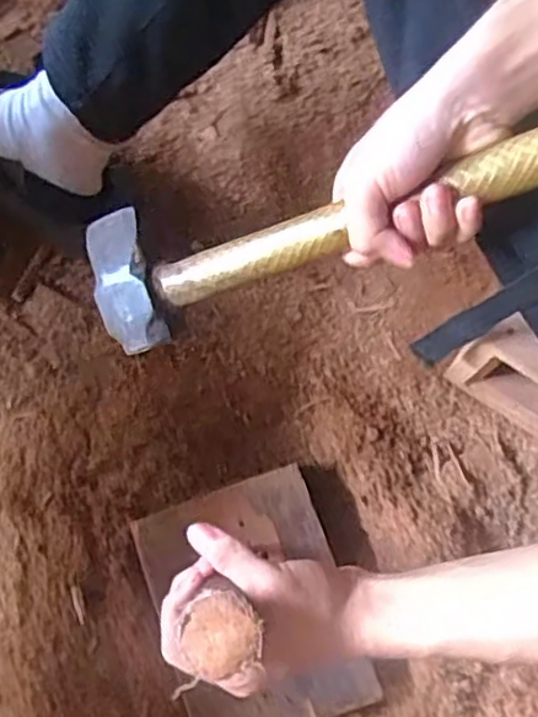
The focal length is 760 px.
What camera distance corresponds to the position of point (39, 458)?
0.615 meters

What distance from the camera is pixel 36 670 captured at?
573mm

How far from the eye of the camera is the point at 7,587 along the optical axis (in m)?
0.607

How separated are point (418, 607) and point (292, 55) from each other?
528mm

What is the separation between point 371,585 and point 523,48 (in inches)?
10.95

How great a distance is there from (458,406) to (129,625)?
1.062ft

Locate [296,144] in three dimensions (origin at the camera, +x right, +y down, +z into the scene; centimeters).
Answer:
(2.5, -20.0, 70.2)

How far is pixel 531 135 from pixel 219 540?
0.859 ft

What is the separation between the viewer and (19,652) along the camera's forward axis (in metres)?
0.579

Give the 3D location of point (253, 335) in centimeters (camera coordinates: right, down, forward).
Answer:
(-1.4, -2.0, 65.3)

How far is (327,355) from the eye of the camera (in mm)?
658

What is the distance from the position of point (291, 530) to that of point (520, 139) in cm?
34.5

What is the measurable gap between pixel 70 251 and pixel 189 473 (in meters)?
0.234

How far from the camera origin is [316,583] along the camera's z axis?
38.9 centimetres

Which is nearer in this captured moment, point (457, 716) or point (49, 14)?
point (457, 716)

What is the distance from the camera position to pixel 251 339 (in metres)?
0.653

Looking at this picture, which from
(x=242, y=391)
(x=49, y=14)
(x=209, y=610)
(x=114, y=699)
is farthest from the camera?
(x=49, y=14)

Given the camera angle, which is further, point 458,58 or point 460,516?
point 460,516

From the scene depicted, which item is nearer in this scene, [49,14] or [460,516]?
[460,516]

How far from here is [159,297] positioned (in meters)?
0.472

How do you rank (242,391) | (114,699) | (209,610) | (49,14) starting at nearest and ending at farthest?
1. (209,610)
2. (114,699)
3. (242,391)
4. (49,14)

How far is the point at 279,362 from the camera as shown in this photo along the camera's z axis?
0.652 meters

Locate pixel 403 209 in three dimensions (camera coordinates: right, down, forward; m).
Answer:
(0.069, -0.077, 0.390)
